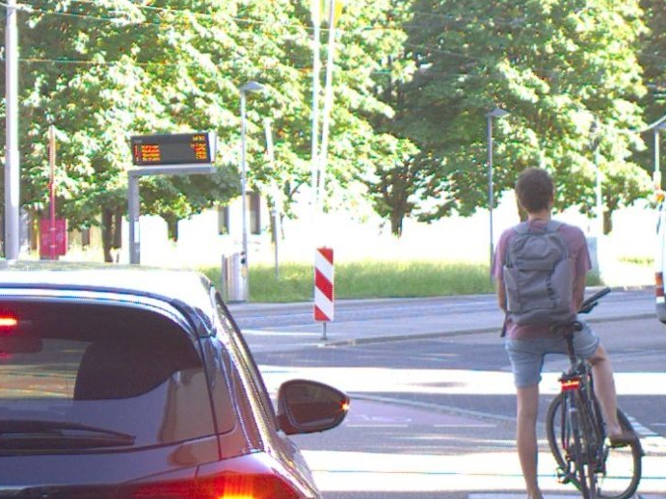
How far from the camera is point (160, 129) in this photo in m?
76.8

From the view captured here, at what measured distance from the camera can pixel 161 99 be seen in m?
76.0

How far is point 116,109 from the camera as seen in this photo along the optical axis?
252ft

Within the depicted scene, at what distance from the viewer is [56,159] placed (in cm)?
7607

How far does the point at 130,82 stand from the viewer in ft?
248

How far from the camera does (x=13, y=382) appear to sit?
286 inches

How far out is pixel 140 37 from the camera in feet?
255

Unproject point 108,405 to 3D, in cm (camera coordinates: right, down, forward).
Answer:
(-49, 34, 721)

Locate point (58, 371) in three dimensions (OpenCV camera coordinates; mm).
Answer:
(-608, 267, 7285)

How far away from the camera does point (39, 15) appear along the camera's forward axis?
74386mm

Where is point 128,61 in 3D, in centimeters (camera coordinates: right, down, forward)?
(-473, -434, 7650)

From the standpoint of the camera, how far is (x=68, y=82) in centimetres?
7597
